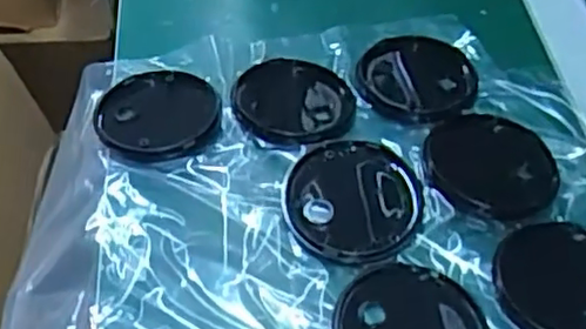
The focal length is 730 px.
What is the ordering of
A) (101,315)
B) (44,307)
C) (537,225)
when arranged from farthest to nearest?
(44,307), (537,225), (101,315)

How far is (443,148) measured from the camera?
44.6 centimetres

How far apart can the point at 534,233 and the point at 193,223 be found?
7.49 inches

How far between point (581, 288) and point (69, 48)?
819mm

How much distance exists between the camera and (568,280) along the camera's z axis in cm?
38.9

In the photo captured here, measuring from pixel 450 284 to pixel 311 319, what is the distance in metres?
0.077

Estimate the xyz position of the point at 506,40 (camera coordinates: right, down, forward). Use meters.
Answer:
(0.153, -0.089, 0.534)

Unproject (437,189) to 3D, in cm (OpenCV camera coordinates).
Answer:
(8.2, 1.4, 42.0)

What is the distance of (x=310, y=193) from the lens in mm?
417

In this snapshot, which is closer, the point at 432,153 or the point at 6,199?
the point at 432,153

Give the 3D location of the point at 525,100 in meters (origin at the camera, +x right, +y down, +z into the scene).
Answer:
(0.151, -0.042, 0.483)

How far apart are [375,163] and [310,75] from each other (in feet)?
0.282

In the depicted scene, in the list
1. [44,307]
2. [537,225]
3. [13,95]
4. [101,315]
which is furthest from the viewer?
[13,95]

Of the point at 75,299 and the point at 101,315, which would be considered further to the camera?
the point at 75,299

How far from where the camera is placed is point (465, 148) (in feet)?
1.454

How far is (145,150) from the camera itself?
1.404 feet

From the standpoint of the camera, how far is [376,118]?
46.9 centimetres

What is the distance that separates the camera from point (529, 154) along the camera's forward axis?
1.449 ft

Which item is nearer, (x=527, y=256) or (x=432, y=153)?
(x=527, y=256)

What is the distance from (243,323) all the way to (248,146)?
0.112m

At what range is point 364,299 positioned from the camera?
0.384m

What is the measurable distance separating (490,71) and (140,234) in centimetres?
25.6

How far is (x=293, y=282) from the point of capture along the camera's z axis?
38.8cm
